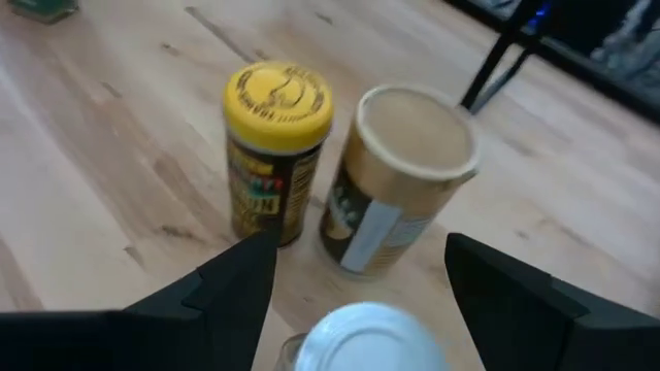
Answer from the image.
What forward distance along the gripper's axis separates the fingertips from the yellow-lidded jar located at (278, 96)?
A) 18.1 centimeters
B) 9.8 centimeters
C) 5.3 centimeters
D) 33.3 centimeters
C)
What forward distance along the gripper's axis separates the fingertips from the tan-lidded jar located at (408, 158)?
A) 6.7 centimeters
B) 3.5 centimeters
B)
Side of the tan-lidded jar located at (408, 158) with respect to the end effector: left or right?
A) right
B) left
A)
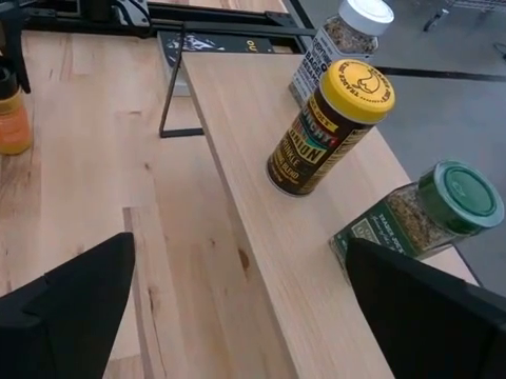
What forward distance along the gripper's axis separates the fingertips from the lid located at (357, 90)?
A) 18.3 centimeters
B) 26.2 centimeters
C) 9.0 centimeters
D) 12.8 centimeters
D)
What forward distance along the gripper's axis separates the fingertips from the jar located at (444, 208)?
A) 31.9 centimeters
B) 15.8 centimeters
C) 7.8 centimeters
C)
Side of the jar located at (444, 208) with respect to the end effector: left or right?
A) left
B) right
B)
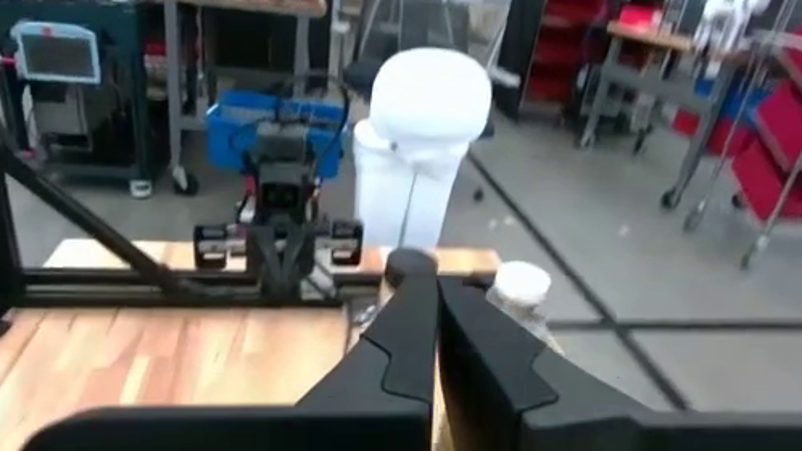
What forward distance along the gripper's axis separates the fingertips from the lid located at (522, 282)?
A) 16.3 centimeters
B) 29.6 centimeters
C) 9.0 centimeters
B)
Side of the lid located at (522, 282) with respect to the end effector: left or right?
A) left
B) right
B)
